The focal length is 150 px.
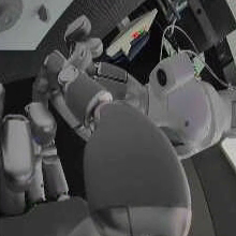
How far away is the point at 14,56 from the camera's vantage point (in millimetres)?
249

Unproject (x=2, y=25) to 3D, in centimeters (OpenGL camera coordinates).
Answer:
(-14.8, 10.5, -13.5)

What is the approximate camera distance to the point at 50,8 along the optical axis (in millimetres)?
220

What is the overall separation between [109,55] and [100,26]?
1.214 metres

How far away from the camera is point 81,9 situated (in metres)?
0.310

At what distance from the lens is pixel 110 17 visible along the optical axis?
0.493 meters

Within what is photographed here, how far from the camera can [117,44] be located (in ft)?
4.737

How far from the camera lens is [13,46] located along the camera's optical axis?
22.0 cm

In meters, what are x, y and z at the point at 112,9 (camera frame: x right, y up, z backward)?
(-0.003, 0.286, -0.432)

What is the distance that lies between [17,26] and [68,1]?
0.368 ft

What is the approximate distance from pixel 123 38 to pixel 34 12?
4.310ft

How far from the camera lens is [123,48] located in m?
1.678

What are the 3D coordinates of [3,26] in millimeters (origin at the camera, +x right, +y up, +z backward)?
(-148, 105, -138)

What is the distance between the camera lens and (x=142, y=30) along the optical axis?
155.0cm

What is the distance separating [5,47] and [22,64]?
11.3cm

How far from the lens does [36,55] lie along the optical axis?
325 mm
